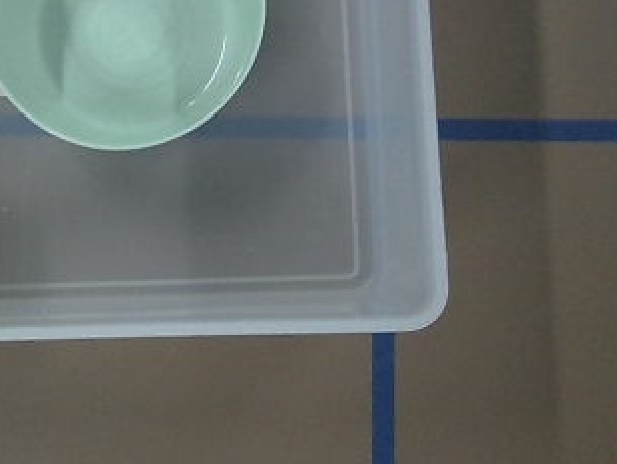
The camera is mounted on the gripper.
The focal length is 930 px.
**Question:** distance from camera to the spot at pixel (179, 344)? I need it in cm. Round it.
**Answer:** approximately 41 centimeters

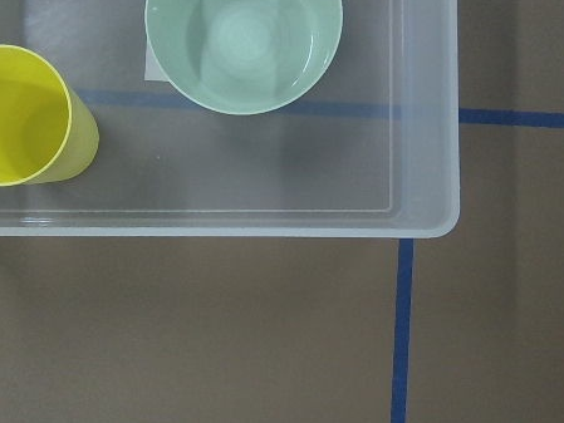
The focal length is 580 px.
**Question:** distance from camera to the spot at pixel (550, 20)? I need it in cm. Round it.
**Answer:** approximately 40 centimeters

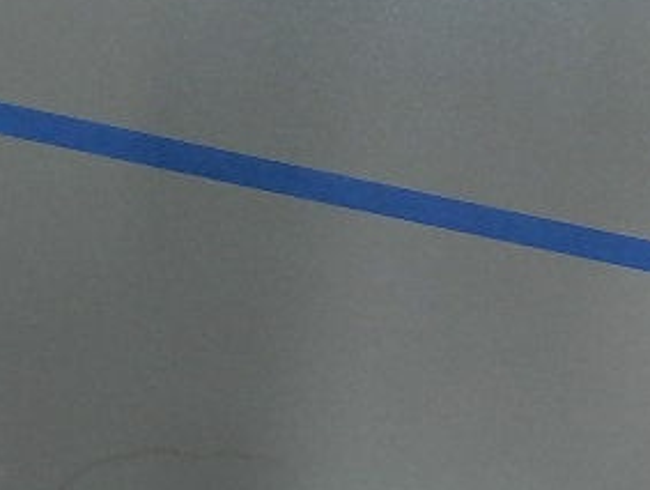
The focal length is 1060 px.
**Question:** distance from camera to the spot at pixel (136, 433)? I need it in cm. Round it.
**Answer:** approximately 34 centimeters

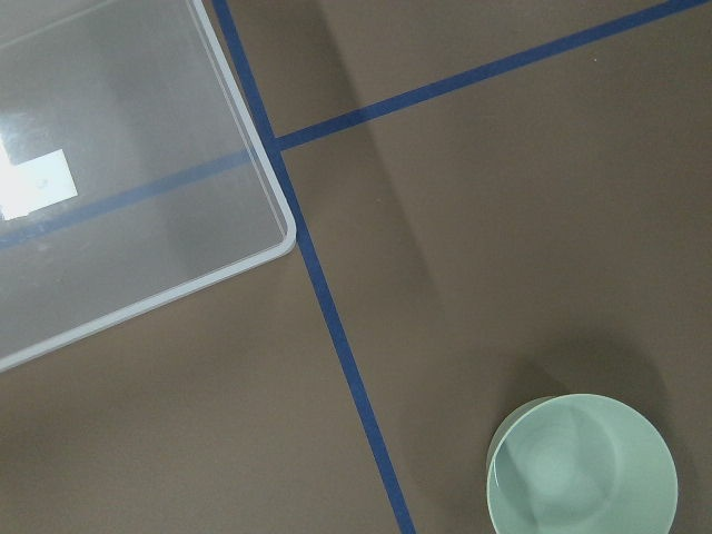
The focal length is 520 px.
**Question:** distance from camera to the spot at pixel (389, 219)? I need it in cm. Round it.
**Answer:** approximately 36 centimeters

